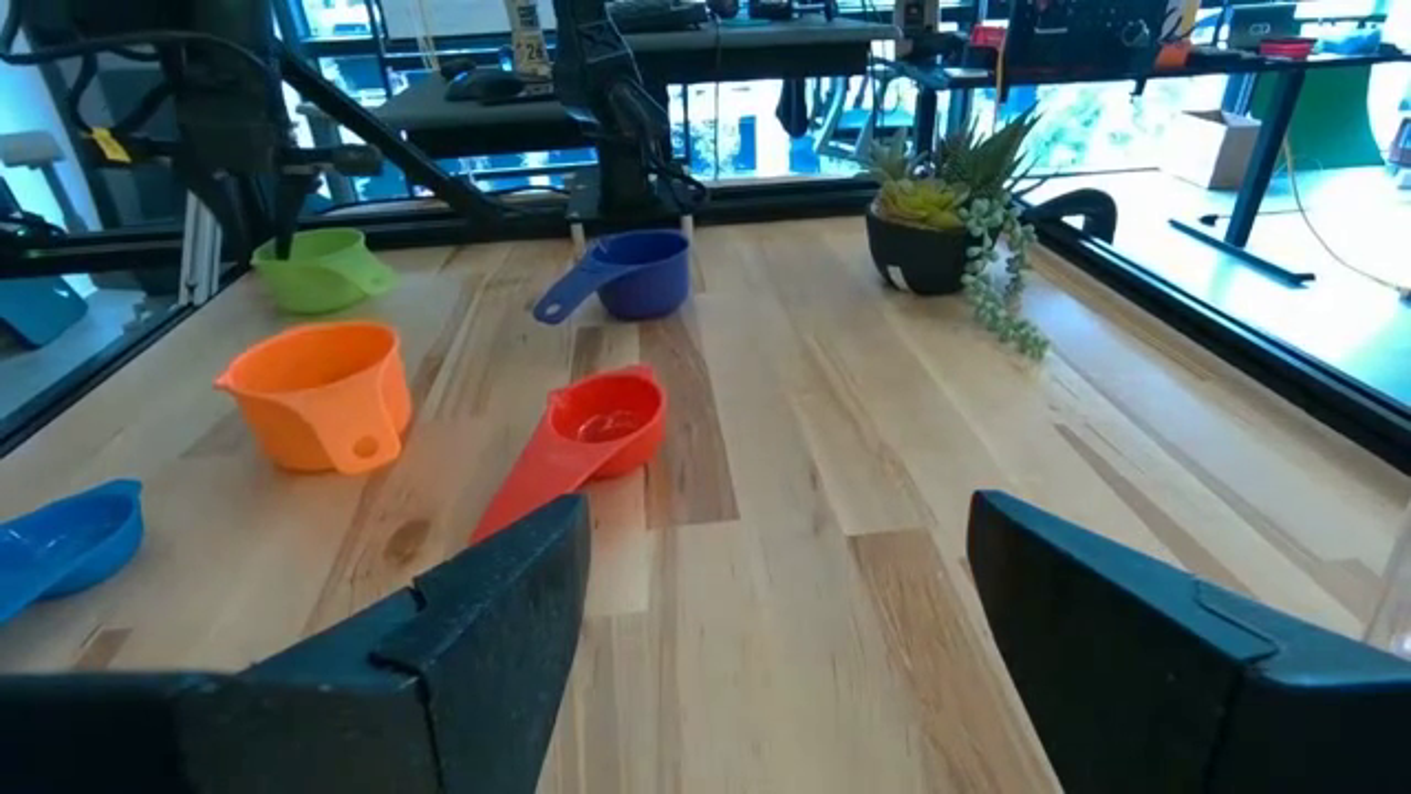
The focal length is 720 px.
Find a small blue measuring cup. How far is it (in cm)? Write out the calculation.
Position in the image: (649, 283)
Endpoints: (562, 278), (689, 274)
Size in the image = √((689 - 562)² + (278 - 274)²) = 127 px
Actual size ≈ 9.3 cm
Distance from the camera = focal length · actual size / size in the image = 720 · 9.3 / 127 = 52.7 cm
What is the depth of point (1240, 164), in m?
3.224
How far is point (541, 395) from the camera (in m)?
0.440
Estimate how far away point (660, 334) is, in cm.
50.9
